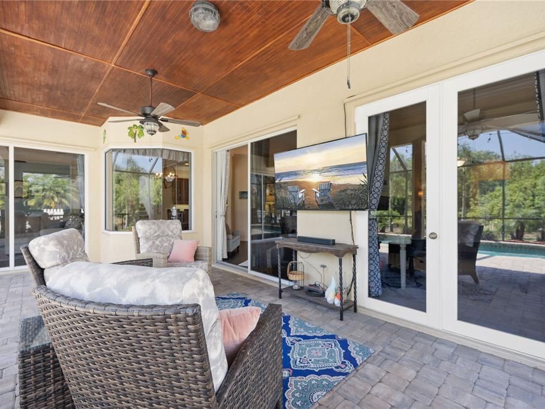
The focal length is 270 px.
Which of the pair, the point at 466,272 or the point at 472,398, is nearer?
the point at 472,398

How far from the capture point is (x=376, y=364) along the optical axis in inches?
84.3

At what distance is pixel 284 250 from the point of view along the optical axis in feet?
14.6

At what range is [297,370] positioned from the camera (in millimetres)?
2064

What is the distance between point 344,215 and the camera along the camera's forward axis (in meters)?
3.36

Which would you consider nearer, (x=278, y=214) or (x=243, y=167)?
(x=278, y=214)

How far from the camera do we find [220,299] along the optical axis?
3.56 metres

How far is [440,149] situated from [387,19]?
4.30 ft

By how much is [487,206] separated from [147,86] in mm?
4473

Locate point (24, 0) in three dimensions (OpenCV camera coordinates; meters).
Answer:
(-2.15, -1.77, 2.29)

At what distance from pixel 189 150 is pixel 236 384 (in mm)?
5384

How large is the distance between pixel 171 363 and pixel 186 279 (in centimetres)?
26

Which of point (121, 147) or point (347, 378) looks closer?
point (347, 378)

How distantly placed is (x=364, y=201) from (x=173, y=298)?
259 cm

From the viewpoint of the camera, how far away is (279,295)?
369 centimetres

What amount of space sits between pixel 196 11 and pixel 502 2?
102 inches

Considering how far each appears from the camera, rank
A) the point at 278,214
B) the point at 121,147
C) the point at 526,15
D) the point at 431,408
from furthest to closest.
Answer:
1. the point at 121,147
2. the point at 278,214
3. the point at 526,15
4. the point at 431,408

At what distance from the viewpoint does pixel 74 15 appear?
2.47 metres

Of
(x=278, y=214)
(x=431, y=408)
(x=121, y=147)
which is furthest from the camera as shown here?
(x=121, y=147)

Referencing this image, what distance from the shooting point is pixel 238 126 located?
197 inches

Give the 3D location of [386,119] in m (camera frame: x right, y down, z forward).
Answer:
(1.28, -0.95, 3.03)

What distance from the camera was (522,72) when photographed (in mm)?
2204

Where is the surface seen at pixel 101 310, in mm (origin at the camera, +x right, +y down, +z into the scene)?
(-540, 335, 834)
